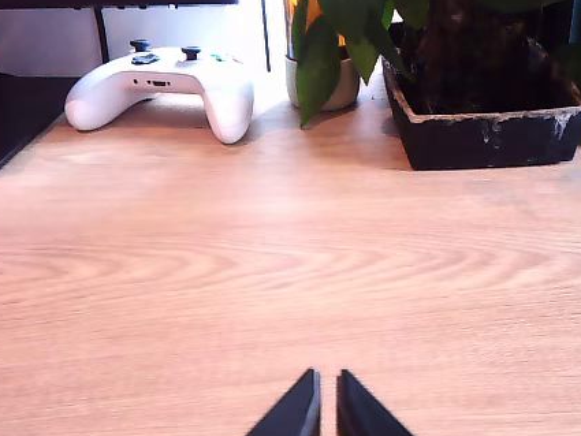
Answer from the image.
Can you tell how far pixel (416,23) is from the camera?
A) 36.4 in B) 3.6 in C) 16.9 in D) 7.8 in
C) 16.9 in
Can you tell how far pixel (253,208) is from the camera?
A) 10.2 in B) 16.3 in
B) 16.3 in
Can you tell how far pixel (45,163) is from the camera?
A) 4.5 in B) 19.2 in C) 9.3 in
B) 19.2 in
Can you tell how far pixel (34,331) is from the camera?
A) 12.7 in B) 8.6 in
A) 12.7 in
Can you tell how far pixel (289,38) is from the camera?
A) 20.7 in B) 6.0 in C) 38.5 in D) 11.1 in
A) 20.7 in
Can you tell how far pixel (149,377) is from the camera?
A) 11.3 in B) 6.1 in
A) 11.3 in
